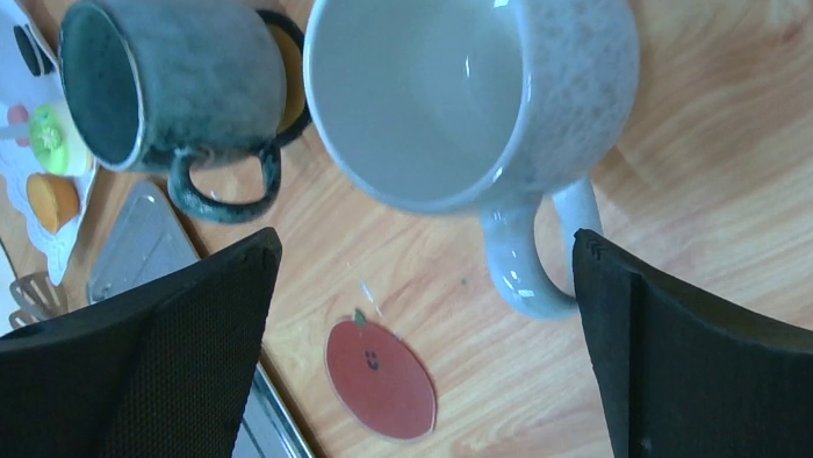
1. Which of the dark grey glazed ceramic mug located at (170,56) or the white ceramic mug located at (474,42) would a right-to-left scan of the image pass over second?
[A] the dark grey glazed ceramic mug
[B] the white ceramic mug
A
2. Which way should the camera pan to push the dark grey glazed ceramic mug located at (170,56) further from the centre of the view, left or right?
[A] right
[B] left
A
